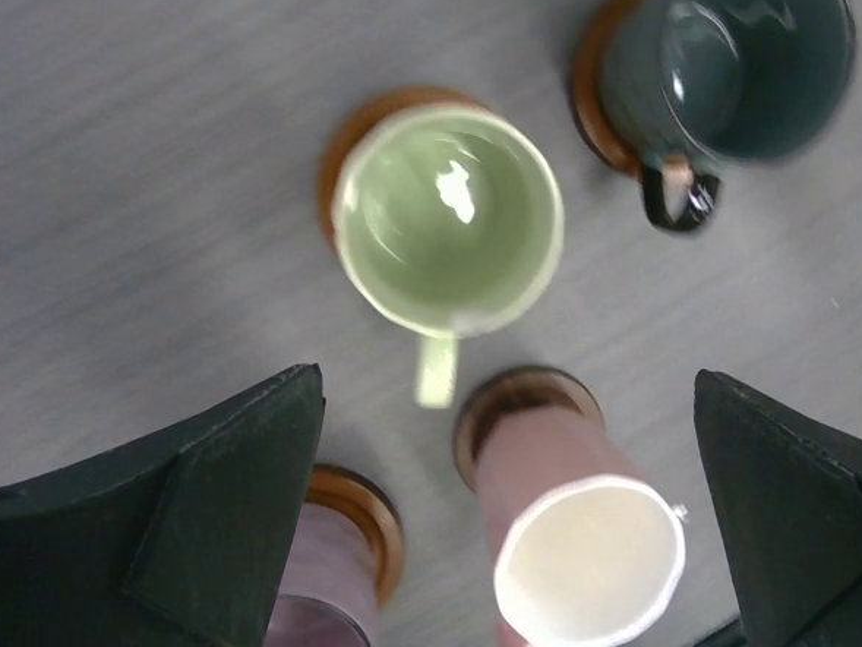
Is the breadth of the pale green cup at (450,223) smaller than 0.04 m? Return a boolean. False
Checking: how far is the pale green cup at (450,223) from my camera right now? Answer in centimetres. Approximately 32.9 cm.
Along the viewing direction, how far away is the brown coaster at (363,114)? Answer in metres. Approximately 0.314 m.
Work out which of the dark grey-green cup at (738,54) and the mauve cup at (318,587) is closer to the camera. The mauve cup.
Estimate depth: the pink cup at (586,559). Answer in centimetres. Approximately 28.1 cm.
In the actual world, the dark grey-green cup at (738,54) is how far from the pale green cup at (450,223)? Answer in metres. Approximately 0.177 m.
